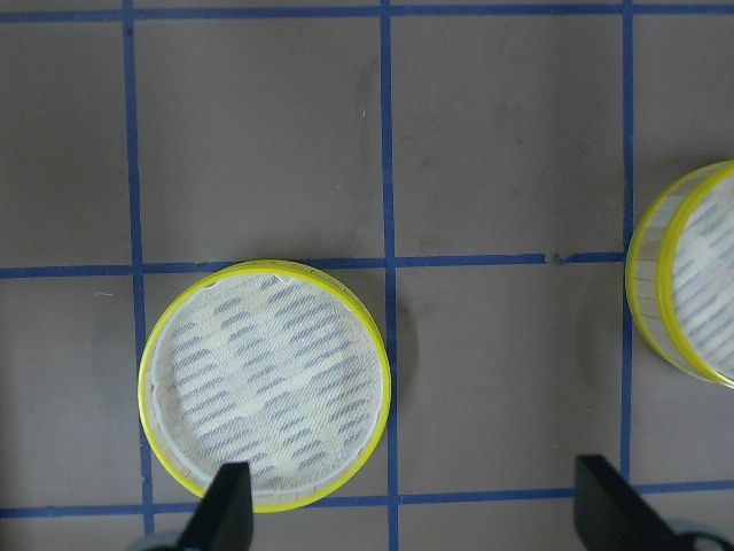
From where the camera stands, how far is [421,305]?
52.7cm

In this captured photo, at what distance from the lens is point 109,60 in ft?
1.646

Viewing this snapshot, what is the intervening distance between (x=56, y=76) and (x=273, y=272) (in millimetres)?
288

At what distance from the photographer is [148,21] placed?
1.642ft

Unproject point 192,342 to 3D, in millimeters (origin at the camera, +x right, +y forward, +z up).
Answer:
(-162, 471, -63)

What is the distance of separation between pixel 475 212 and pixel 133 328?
0.354m

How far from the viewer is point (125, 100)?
50.5 centimetres

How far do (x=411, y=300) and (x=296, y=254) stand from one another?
12.2 centimetres

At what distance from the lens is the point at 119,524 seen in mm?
531

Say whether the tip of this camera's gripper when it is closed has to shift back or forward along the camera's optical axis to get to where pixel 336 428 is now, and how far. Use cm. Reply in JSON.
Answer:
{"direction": "forward", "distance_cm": 33.3}

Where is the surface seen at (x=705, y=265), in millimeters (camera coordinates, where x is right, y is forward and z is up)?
(311, 494, 6)

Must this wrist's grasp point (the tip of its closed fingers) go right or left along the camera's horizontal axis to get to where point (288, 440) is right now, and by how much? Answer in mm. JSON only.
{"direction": "left", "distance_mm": 90}

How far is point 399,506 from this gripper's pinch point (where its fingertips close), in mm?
420

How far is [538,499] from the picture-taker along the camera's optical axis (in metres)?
0.546

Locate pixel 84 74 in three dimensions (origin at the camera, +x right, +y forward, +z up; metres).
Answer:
(-0.275, 0.502, 0.188)

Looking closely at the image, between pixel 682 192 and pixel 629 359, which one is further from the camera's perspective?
pixel 629 359

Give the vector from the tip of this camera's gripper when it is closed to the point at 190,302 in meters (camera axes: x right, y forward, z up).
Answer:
(-0.170, 0.302, 0.033)

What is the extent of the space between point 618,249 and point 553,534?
11.86 inches

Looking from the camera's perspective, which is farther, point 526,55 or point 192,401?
point 526,55

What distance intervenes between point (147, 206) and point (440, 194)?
28.5 cm

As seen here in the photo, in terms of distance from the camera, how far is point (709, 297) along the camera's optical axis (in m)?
0.497

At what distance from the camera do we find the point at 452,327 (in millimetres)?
530

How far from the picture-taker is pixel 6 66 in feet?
1.636

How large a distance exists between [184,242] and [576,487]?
44.9 centimetres
